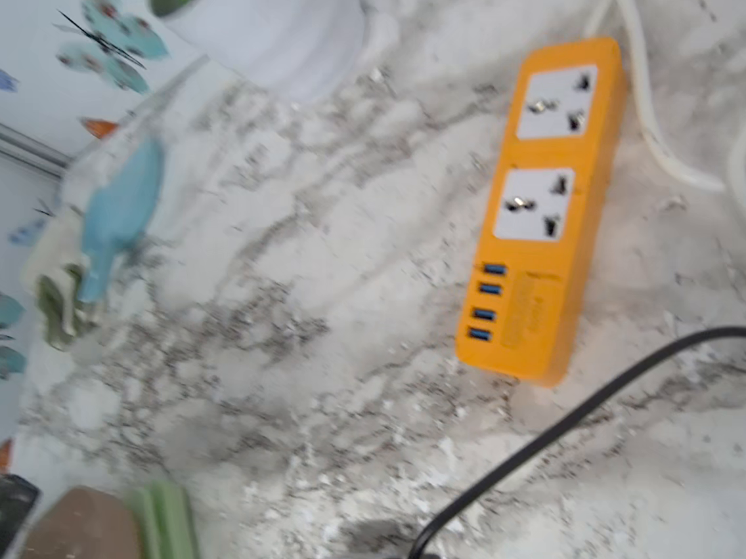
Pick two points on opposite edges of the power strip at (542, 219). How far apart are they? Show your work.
True size ≈ 15.7 cm
Endpoints: (506, 373), (586, 39)
Size in the image = sqrt((586 - 506)^2 + (373 - 39)^2) = 343 px
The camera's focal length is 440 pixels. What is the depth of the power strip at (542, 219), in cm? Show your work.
Depth = focal length * true size / size in the image = 440 * 15.7 / 343 = 20.1 cm
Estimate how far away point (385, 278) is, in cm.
29.1
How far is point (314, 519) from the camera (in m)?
0.283
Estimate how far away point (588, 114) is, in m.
0.205
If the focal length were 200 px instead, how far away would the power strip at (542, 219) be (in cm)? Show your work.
Depth = focal length * true size / size in the image = 200 * 15.7 / 343 = 9.2 cm
